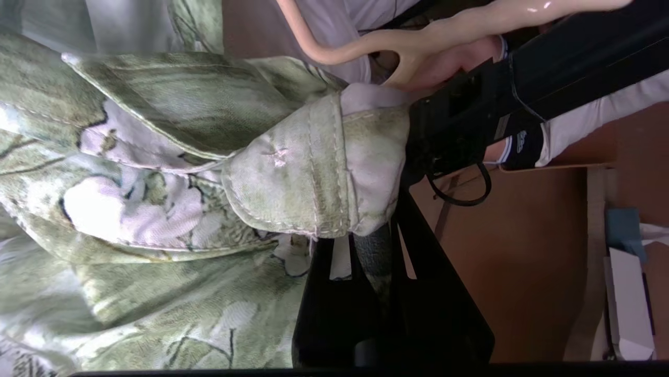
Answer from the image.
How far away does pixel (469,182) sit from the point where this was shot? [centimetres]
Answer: 130.4 cm
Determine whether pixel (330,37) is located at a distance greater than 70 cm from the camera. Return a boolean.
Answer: false
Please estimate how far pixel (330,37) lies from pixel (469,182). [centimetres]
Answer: 98.8 cm
